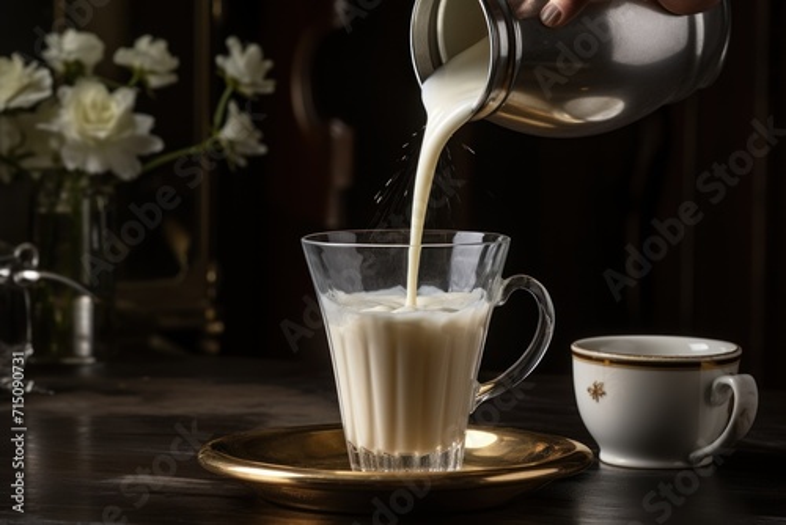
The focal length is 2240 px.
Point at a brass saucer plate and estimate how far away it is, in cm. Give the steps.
Location: (359, 491)
Endpoints: (202, 462), (588, 466)
Span in the image = √((588 - 202)² + (466 - 462)²) = 386 px
True span ≈ 17.5 cm
Depth = focal length · true span / span in the image = 2240 · 17.5 / 386 = 101.6 cm
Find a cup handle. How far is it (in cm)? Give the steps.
Location: (533, 346)
Endpoints: (473, 411), (539, 283)
Span in the image = √((539 - 473)² + (411 - 283)²) = 144 px
True span ≈ 6.9 cm
Depth = focal length · true span / span in the image = 2240 · 6.9 / 144 = 107.3 cm
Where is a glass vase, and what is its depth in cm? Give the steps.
Location: (71, 269)
Endpoints: (69, 363), (74, 173)
Span in the image = √((74 - 69)² + (363 - 173)²) = 190 px
True span ≈ 12.4 cm
Depth = focal length · true span / span in the image = 2240 · 12.4 / 190 = 146.2 cm
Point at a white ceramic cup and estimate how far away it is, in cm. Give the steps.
Location: (662, 398)
Endpoints: (574, 387), (755, 411)
Span in the image = √((755 - 574)² + (411 - 387)²) = 183 px
True span ≈ 8.9 cm
Depth = focal length · true span / span in the image = 2240 · 8.9 / 183 = 108.9 cm
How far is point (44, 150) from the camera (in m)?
1.472
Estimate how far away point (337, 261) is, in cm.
105.6
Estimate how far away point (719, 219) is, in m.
1.976
